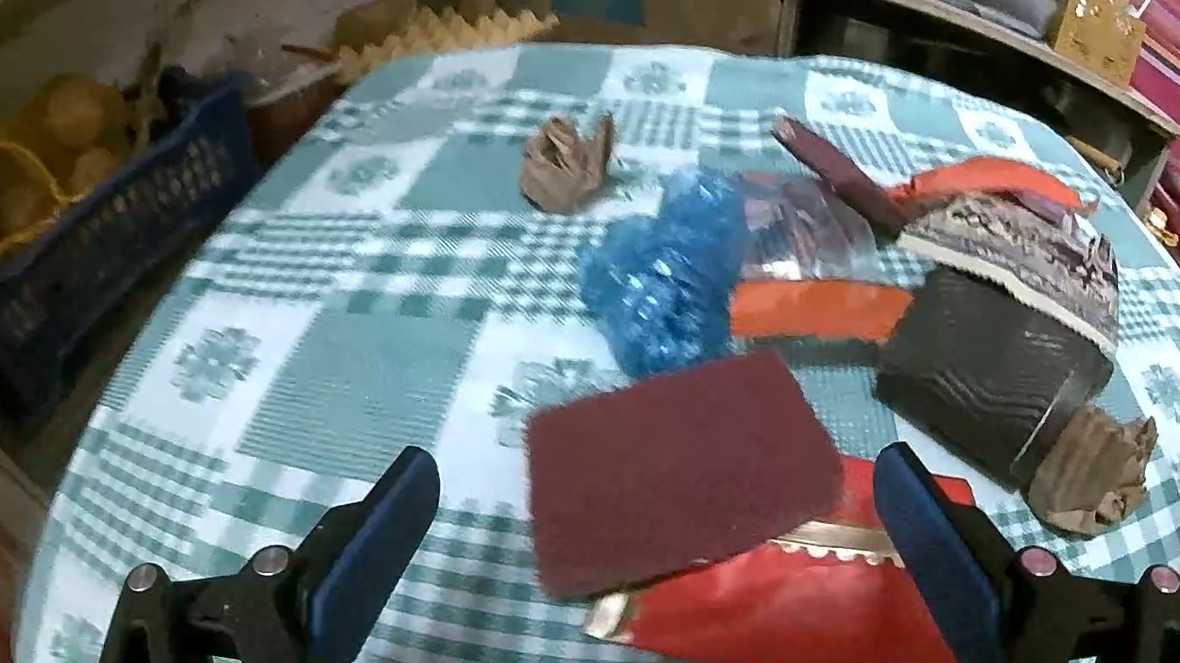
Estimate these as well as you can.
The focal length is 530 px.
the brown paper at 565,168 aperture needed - 42 mm.
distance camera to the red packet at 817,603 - 112 mm.
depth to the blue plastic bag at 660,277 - 174 mm.
